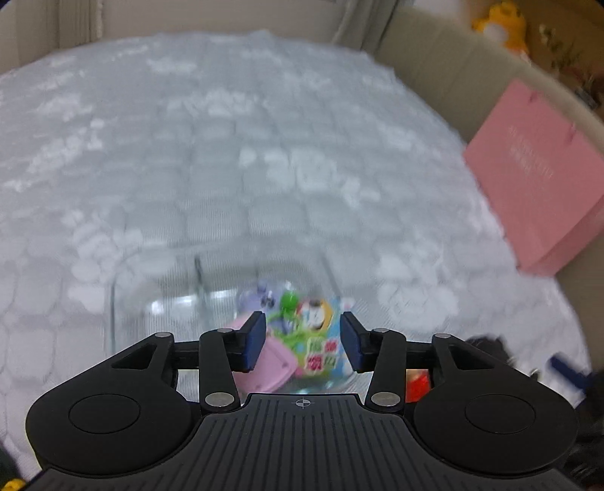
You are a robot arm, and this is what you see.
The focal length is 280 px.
### Determine whether the spot at pixel column 88, row 310 is located at a distance greater than 43 cm from the camera. Answer yes or no.
no

### Between the spot at pixel column 407, row 217 and the spot at pixel column 416, row 362, what's closest to the camera?
spot at pixel column 416, row 362

### Give the depth of the spot at pixel column 508, row 224 relative to the camera. Answer in centimetres. Number only.
44.0

### If you measured straight from the spot at pixel column 416, row 362 to the spot at pixel column 508, row 224 with a ruler, what would you get? Answer in centimetres. Number only.
50.8

### Is the camera closer to the spot at pixel column 136, row 232 than to the spot at pixel column 186, row 69? Answer yes or no.
yes

### How far is the spot at pixel column 522, row 148 from me, looking through this camera? Answer in centimetres. Number only.
39.6

